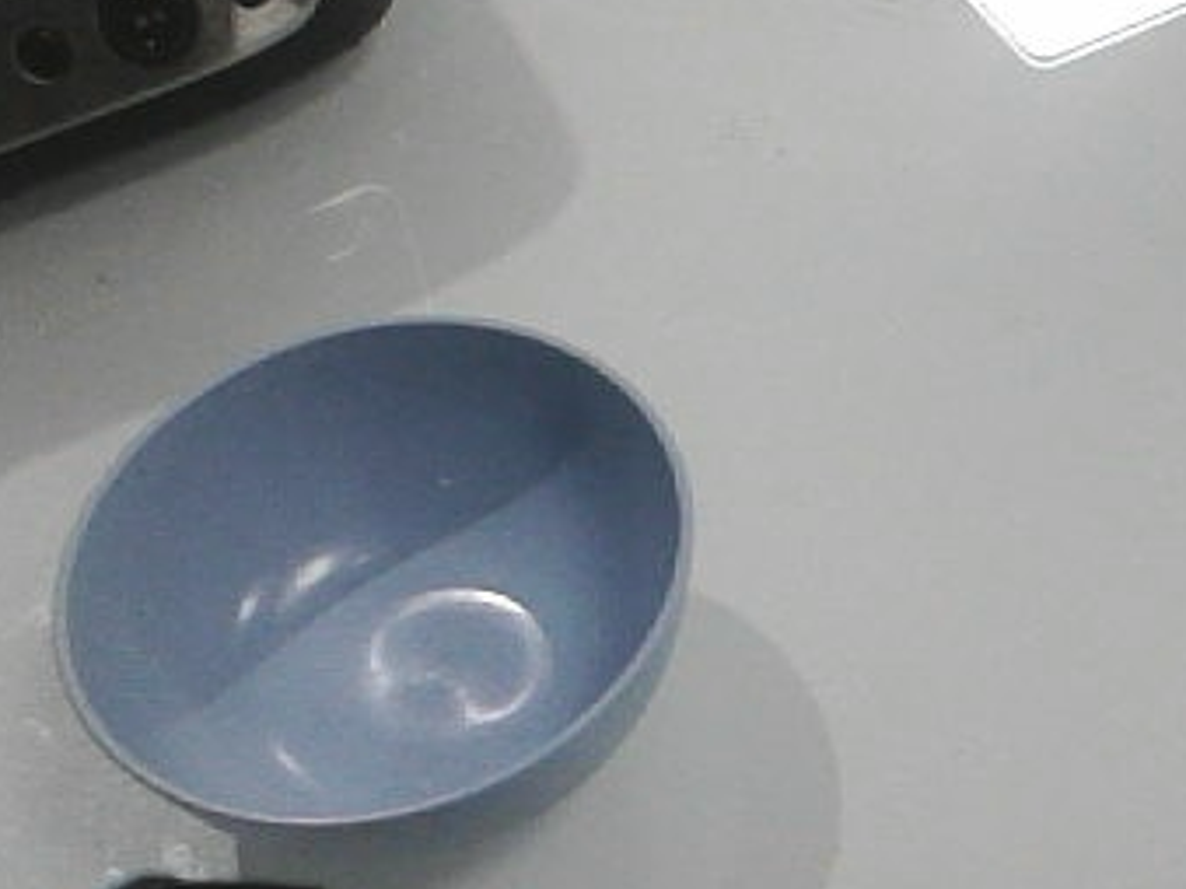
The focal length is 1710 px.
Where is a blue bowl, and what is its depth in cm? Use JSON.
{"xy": [379, 579], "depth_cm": 42.2}
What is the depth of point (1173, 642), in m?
0.404
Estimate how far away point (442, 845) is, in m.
0.350
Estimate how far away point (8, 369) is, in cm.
48.3
